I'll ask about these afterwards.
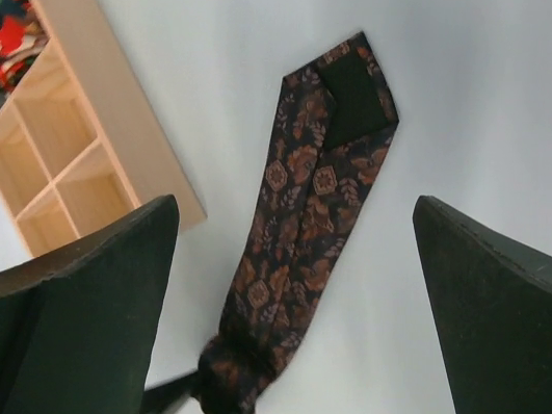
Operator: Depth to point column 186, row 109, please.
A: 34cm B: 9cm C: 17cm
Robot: A
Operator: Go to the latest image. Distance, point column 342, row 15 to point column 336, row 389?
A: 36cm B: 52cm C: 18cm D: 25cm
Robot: D
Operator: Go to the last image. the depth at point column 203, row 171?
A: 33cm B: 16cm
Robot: A
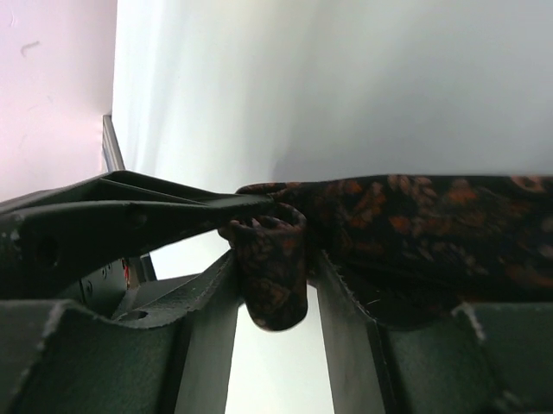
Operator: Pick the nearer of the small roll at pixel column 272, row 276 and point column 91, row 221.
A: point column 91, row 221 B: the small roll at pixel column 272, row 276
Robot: A
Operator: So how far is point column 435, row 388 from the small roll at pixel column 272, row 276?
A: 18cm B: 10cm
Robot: B
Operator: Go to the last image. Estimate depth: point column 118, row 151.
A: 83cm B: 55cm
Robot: B
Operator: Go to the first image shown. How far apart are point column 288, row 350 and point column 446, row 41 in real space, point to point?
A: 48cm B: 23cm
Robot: B
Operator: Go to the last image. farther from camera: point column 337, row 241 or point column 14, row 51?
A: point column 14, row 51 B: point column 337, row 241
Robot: A
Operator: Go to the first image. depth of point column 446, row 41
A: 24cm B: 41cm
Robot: A
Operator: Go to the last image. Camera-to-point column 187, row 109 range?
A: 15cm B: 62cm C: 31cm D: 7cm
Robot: C
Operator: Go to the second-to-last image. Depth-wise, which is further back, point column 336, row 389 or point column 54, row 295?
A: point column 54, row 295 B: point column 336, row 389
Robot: B
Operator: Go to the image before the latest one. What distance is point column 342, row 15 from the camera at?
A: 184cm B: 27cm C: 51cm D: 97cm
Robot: B
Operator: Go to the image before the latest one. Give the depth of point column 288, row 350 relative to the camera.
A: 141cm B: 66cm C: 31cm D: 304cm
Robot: C
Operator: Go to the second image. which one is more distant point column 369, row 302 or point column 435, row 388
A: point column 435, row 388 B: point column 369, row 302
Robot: B
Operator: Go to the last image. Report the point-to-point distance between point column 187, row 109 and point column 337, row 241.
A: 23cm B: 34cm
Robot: A
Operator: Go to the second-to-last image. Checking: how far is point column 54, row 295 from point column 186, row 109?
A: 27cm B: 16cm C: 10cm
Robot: A
